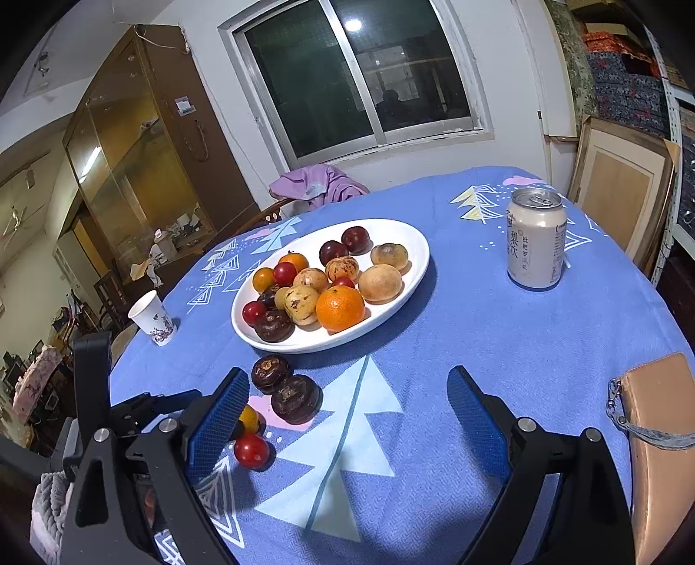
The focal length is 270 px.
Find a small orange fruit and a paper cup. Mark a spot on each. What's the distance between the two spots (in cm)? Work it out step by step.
Small orange fruit: pixel (341, 304), depth ≈ 24.5 cm
Paper cup: pixel (148, 312), depth ≈ 36.0 cm
Offset in the image plane ≈ 33.4 cm
Depth offset = 36.0 − 24.5 = 11.5 cm
Distance = √(offset in the image plane² + depth offset²) = √(33.4² + 11.5²) = 35.3 cm
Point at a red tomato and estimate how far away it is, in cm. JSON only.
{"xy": [252, 452], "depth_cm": 17.2}
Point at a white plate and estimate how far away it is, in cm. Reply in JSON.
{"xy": [382, 230], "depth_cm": 37.9}
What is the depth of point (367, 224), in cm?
39.7
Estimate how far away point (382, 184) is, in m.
1.32
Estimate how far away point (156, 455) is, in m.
0.05
